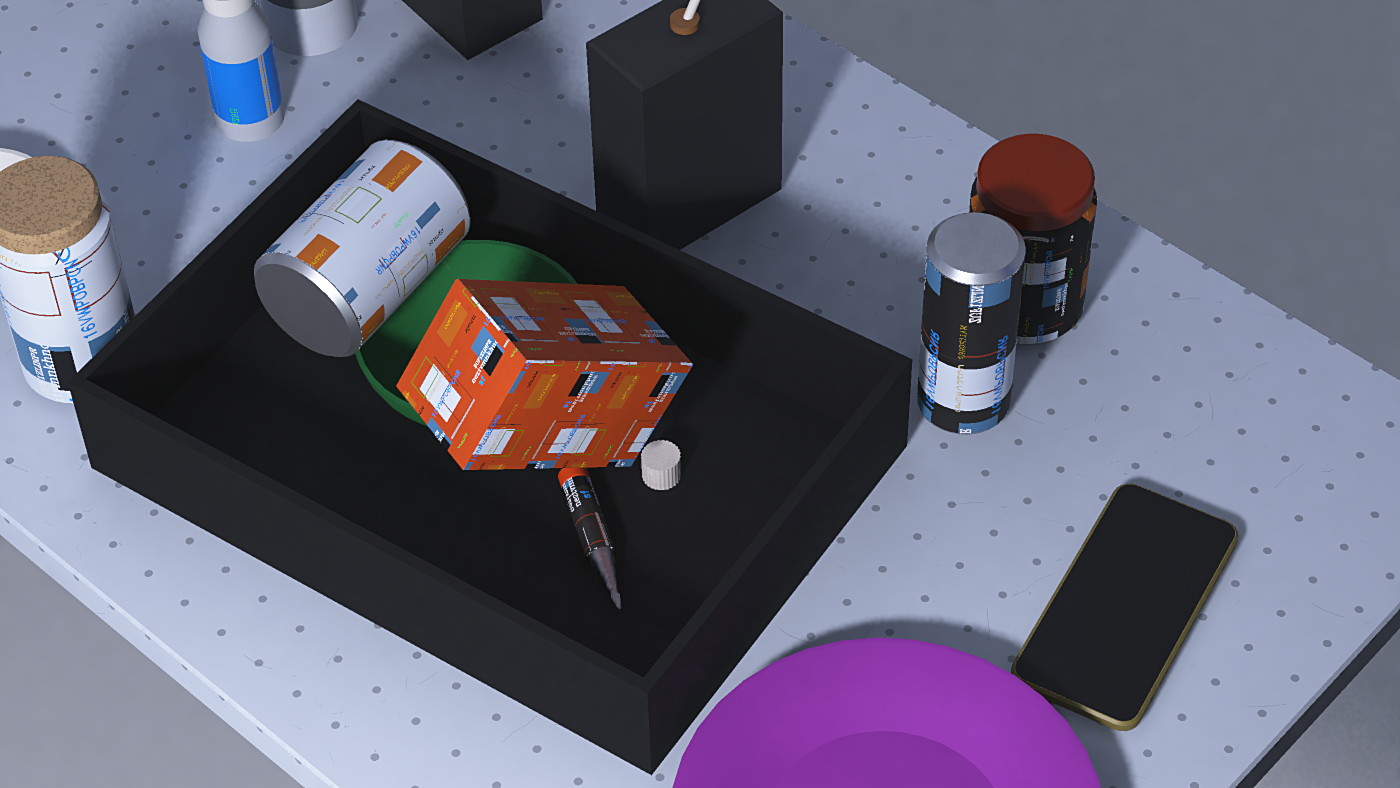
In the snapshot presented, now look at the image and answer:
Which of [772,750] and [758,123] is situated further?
[758,123]

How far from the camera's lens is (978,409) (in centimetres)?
164.3

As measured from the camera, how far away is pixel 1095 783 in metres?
1.489

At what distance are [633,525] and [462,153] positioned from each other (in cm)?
25.1

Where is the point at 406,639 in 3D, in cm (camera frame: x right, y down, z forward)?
(-15.7, 13.2, 157.7)

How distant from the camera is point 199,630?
1585 mm

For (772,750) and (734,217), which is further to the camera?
(734,217)

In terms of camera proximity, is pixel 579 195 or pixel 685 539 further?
pixel 579 195

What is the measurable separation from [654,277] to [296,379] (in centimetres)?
21.5

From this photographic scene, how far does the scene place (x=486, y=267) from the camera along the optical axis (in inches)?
67.18

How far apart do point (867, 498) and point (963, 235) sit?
16.1cm

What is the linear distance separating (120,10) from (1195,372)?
73.2 centimetres

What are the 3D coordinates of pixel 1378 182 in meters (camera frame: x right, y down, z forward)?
(0.704, -0.219, 3.051)

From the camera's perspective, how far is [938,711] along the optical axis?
1533 mm

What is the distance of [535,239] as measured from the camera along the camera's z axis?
67.73 inches

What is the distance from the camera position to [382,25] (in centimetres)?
189.1

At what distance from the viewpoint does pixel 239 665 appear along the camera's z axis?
157.0 cm
